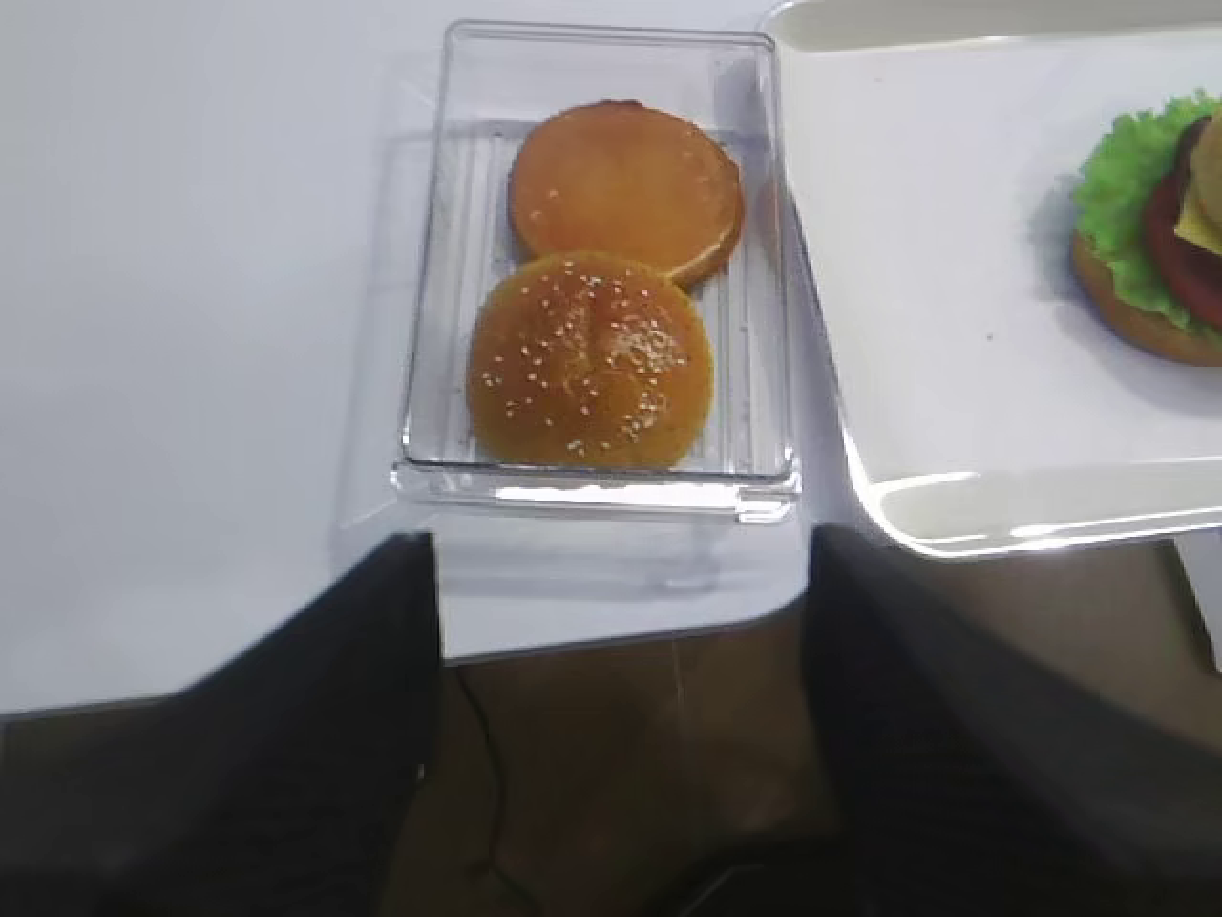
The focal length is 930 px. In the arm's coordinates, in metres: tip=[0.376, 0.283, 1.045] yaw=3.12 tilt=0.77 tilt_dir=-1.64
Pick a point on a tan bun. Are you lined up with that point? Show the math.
Tan bun: pixel (592, 354)
Where the gripper would land if lowered straight down: (573, 788)
Gap right in the picture ≈ 0.000 m
Gap up in the picture ≈ 0.125 m
Picture right, in the arm's axes = (cos(yaw), sin(yaw)) = (cos(3.12), sin(3.12)) = (-1.000, 0.022)
Picture up, in the arm's axes = (-sin(yaw), cos(yaw)) = (-0.022, -1.000)
Move = gap right · picture right + gap up · picture up = 0.000 · (-1.000, 0.022) + 0.125 · (-0.022, -1.000) = (-0.003, -0.125) m
Target = tip + move = (0.376, 0.283) + (-0.003, -0.125) = (0.373, 0.158) m
Distance to move = √((-0.003)² + (-0.125)²) = 0.125 m
Lined up (within 0.02 m)? 0.125 ≥ 0.02, so no
